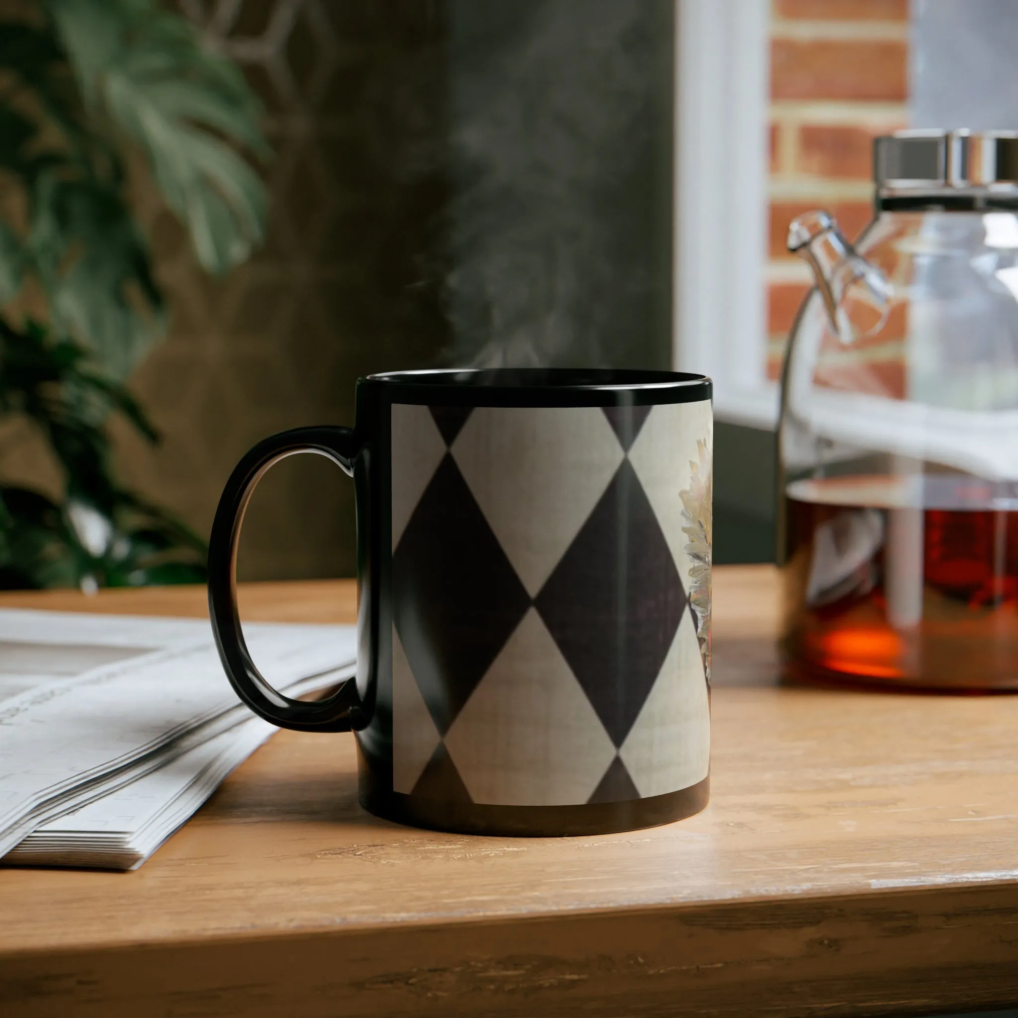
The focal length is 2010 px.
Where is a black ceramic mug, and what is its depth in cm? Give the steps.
Position in the image: (514, 598)
Edges: (494, 374), (539, 834)
Size in pixels = √((539 − 494)² + (834 − 374)²) = 462 px
True size ≈ 10.4 cm
Depth = focal length × true size ÷ size in pixels = 2010 × 10.4 ÷ 462 = 45.2 cm
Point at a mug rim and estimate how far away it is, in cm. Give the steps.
Position in the image: (541, 386)
Edges: (357, 386), (712, 386)
Size in pixels = 712 − 357 = 355 px
True size ≈ 8.1 cm
Depth = focal length × true size ÷ size in pixels = 2010 × 8.1 ÷ 355 = 45.9 cm
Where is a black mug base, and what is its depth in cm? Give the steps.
Position in the image: (538, 813)
Edges: (370, 810), (706, 804)
Size in pixels = √((706 − 370)² + (810 − 804)²) = 336 px
True size ≈ 7.6 cm
Depth = focal length × true size ÷ size in pixels = 2010 × 7.6 ÷ 336 = 45.5 cm
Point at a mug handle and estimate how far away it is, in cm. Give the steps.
Position in the image: (227, 582)
Edges: (267, 439), (273, 723)
Size in pixels = √((273 − 267)² + (723 − 439)²) = 284 px
True size ≈ 6.7 cm
Depth = focal length × true size ÷ size in pixels = 2010 × 6.7 ÷ 284 = 47.4 cm
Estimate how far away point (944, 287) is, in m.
0.610
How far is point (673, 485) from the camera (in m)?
0.460
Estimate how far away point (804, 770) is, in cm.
51.0
